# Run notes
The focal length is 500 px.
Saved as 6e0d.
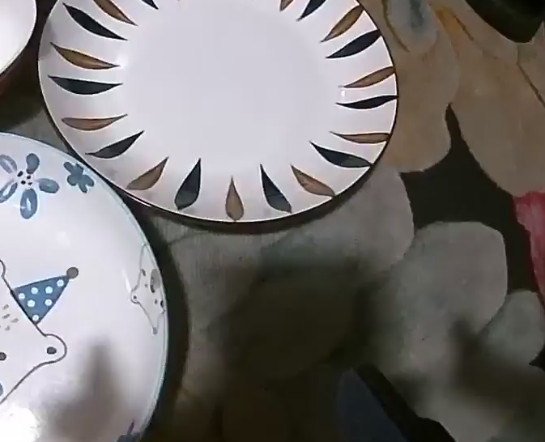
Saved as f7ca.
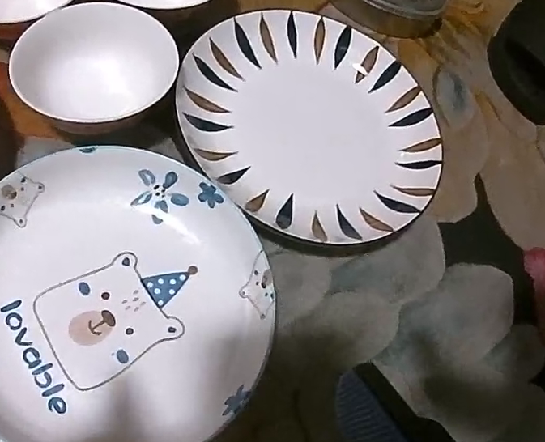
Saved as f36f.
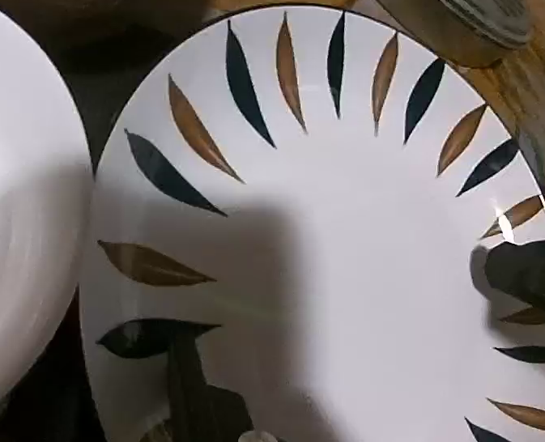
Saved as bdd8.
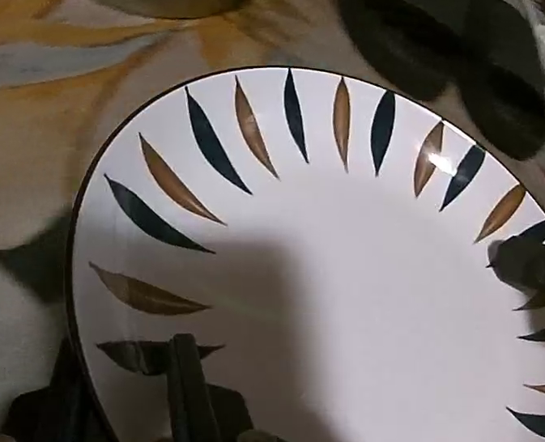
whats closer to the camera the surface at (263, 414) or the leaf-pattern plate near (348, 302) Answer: the surface at (263, 414)
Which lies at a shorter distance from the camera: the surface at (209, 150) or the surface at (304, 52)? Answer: the surface at (209, 150)
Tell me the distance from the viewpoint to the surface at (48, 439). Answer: around 7.3 cm
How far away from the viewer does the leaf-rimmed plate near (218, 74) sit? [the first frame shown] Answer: around 28.3 cm
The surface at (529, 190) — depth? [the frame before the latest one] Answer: around 20.2 cm
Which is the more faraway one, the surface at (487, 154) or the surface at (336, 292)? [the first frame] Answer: the surface at (487, 154)
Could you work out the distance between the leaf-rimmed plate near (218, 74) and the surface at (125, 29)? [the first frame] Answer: around 6.3 cm
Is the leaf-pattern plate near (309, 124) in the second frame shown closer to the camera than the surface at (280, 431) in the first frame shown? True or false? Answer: false
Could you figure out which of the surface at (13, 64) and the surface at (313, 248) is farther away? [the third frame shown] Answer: the surface at (313, 248)
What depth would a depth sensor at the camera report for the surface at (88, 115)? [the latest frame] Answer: around 21.4 cm
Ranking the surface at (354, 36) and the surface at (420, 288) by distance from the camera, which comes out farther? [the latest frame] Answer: the surface at (354, 36)
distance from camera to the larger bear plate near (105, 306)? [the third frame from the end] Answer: around 27.2 cm
